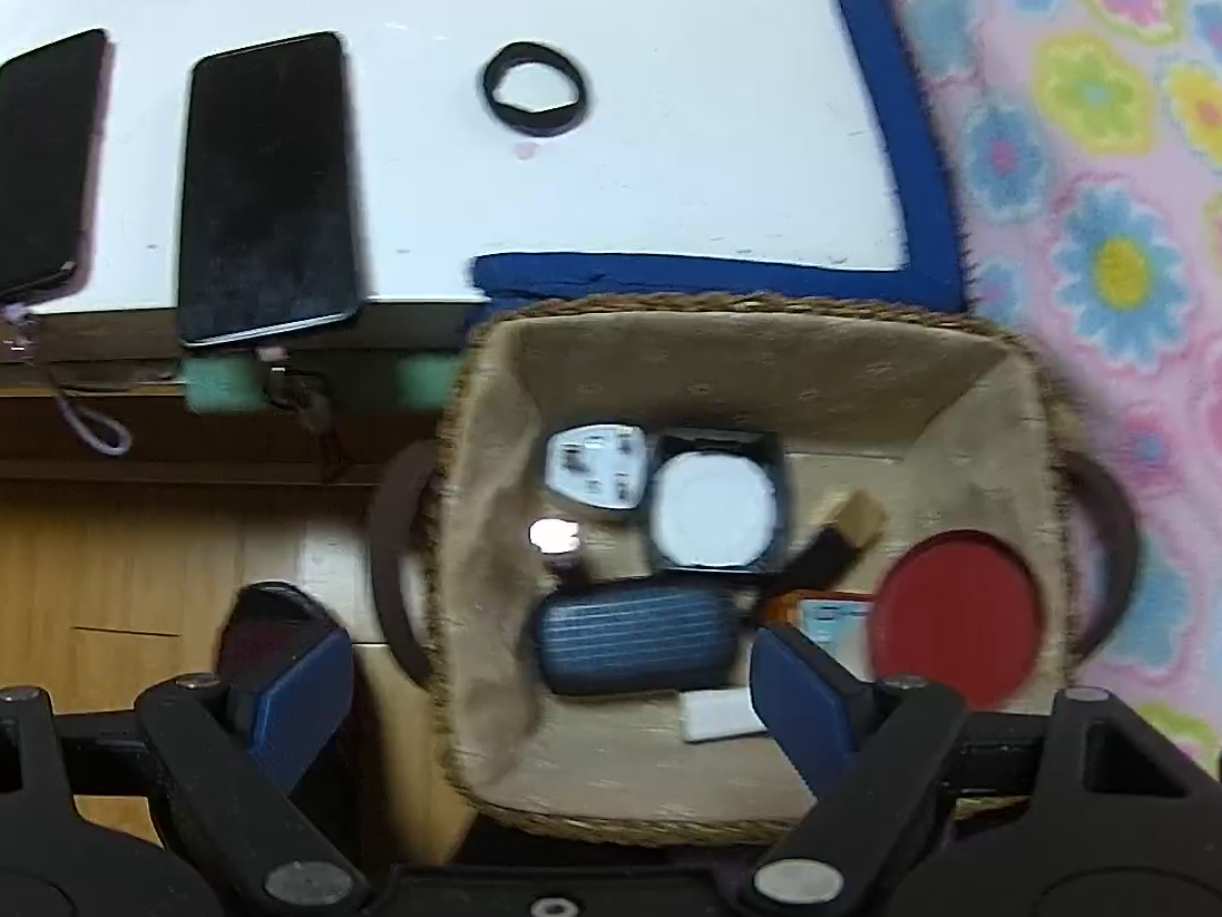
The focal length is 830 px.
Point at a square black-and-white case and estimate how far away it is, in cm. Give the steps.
Position in the image: (713, 513)
Endpoints: (713, 574), (720, 429)
Size in pixels = √((720 - 713)² + (574 - 429)²) = 145 px
Physical size ≈ 6.2 cm
Distance from the camera = focal length × physical size / size in pixels = 830 × 6.2 / 145 = 35.5 cm
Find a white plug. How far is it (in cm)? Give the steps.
Position in the image: (596, 471)
Endpoints: (545, 467), (647, 467)
Size in pixels = 647 - 545 = 102 px
Physical size ≈ 4.2 cm
Distance from the camera = focal length × physical size / size in pixels = 830 × 4.2 / 102 = 34.2 cm
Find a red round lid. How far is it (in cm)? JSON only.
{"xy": [958, 616], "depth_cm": 29.1}
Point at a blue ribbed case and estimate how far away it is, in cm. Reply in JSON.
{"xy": [641, 639], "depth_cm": 32.3}
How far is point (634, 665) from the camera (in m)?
0.322
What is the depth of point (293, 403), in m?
0.346
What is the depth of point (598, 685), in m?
0.324
